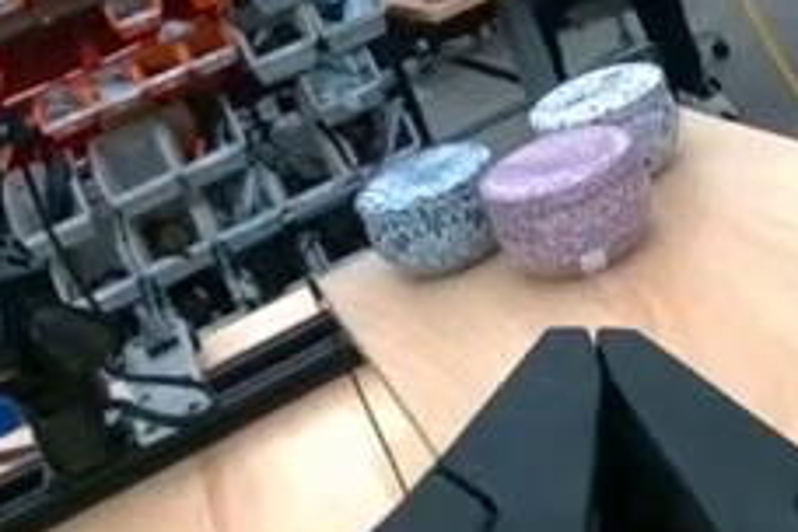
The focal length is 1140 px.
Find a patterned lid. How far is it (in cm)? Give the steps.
Position in the image: (565, 166)
Opposite edges: (484, 193), (630, 144)
Apparent span = sqrt((630 - 484)**2 + (193 - 144)**2) = 154 px
Physical span ~ 5.8 cm
Depth = focal length * physical span / apparent span = 1140 * 5.8 / 154 = 42.9 cm
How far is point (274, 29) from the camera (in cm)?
234.0
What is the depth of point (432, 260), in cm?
46.5
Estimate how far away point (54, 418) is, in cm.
71.5
